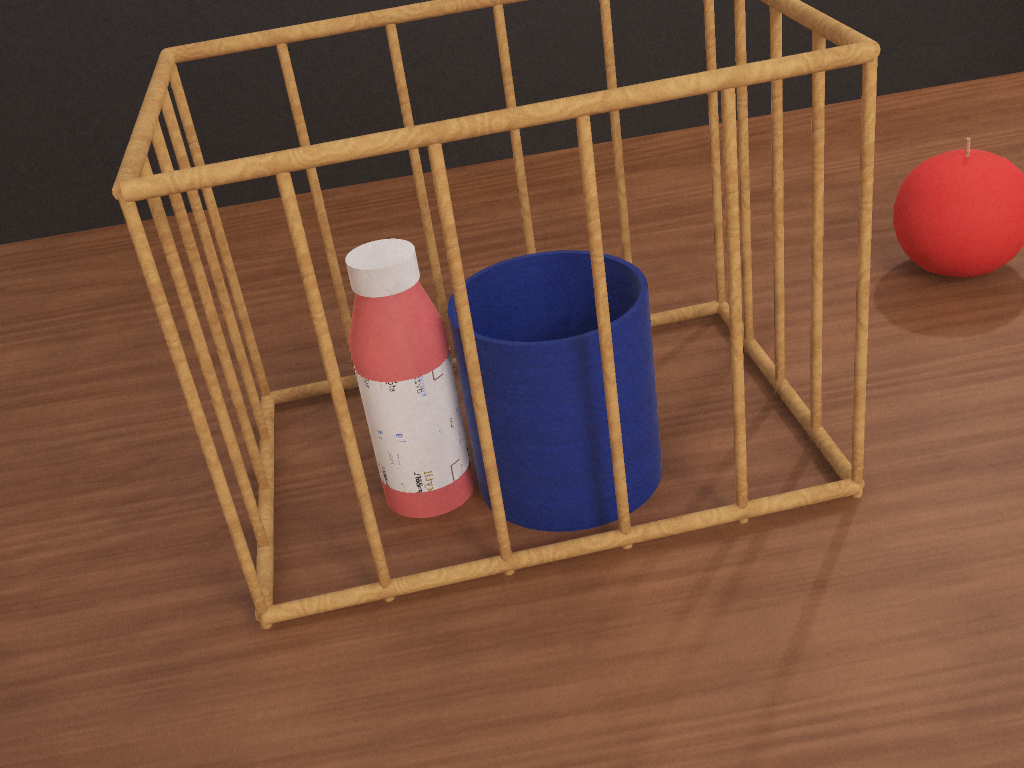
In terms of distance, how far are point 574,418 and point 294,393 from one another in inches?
8.41

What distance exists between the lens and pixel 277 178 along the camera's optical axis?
15.30 inches

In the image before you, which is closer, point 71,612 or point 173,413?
point 71,612

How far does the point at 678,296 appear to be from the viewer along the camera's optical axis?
2.254 ft

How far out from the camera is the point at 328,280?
2.533 feet

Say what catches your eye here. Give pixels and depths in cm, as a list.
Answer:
- bottle (407, 382): 49.6 cm

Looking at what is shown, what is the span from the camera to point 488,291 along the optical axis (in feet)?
1.746

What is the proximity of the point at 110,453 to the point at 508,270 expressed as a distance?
0.250m

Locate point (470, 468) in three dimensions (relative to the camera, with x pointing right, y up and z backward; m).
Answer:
(-0.020, -0.040, -0.544)

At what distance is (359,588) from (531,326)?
0.153m

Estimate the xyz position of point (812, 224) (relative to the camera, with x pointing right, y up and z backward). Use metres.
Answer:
(0.128, 0.068, -0.487)

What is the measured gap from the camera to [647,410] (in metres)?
0.505

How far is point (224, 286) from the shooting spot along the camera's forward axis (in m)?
0.550

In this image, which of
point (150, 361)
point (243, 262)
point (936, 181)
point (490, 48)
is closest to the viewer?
point (936, 181)

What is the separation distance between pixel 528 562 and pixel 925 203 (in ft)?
1.036

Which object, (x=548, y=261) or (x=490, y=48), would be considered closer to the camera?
(x=548, y=261)

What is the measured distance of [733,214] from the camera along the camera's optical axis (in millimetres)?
425

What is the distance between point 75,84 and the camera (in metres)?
1.014
